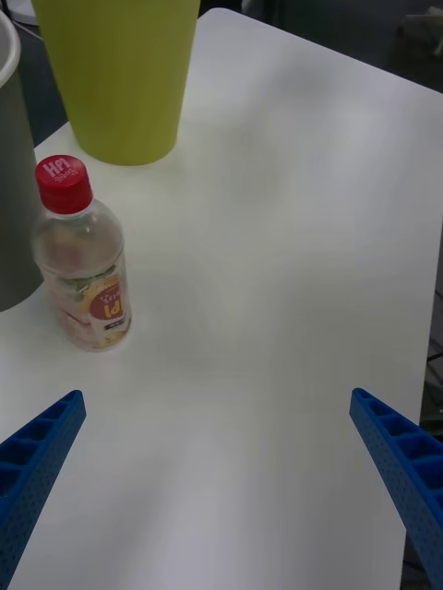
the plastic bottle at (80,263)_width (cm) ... 6.1
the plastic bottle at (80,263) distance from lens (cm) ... 25.5
